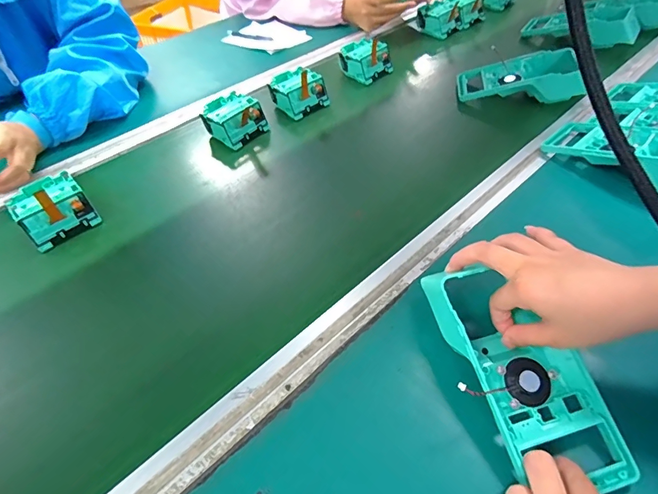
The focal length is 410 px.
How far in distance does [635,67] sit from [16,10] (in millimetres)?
988

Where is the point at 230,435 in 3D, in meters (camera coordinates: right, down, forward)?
(-0.078, 0.149, 0.321)

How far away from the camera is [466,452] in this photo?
0.994ft

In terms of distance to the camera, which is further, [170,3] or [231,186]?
[170,3]

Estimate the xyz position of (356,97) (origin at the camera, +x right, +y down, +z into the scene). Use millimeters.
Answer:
(45, -249, 675)

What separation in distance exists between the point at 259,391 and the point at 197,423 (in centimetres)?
5.4

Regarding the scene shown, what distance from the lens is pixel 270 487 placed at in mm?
291

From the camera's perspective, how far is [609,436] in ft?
0.962

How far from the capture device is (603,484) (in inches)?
11.12

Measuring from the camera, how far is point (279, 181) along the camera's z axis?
0.569 meters

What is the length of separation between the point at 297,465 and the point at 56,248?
372 mm

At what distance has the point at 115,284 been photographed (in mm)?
457

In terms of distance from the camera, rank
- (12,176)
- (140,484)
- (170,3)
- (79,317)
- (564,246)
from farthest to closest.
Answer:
(170,3) → (12,176) → (79,317) → (564,246) → (140,484)

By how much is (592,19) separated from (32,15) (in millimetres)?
955

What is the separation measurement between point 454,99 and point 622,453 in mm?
523

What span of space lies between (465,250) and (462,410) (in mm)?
128

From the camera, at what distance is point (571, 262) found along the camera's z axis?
0.306 metres

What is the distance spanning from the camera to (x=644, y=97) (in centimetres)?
59.0

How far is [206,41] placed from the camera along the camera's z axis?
0.855 m

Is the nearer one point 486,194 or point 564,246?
point 564,246

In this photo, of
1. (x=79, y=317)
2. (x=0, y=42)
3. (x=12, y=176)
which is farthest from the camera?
(x=0, y=42)

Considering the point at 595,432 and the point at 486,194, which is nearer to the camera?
the point at 595,432

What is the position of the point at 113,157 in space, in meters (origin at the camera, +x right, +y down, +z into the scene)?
(-0.312, -0.130, 0.583)
